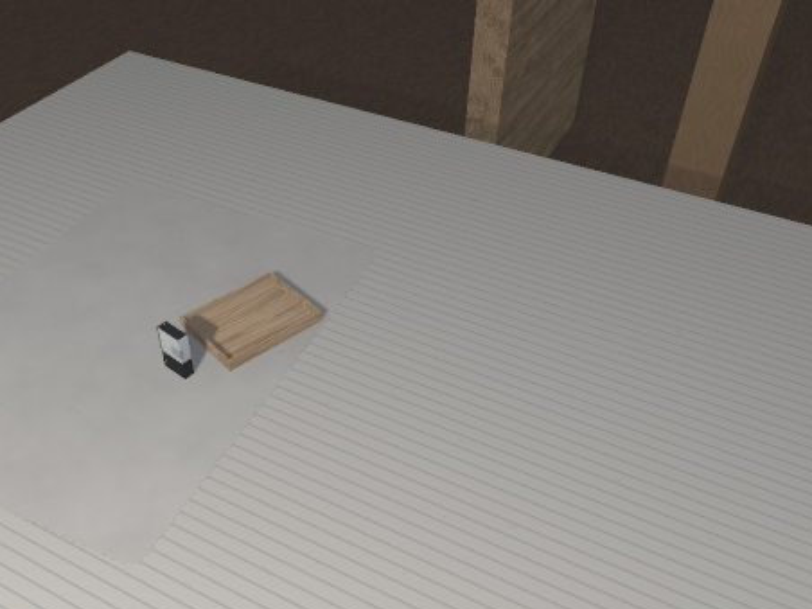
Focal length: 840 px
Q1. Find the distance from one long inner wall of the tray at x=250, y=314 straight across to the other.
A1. Approx. 0.089m

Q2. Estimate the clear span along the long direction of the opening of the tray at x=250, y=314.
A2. Approx. 0.117m

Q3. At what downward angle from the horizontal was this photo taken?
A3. Approx. 40°

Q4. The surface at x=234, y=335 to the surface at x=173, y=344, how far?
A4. Approx. 0.089m

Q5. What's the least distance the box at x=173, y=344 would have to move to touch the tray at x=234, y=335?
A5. Approx. 0.030m

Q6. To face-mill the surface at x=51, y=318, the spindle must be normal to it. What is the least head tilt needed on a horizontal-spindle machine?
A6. Approx. 90°

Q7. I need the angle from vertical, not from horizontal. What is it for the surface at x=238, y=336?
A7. Approx. 90°

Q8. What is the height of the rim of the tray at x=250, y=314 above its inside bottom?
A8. Approx. 0.011m

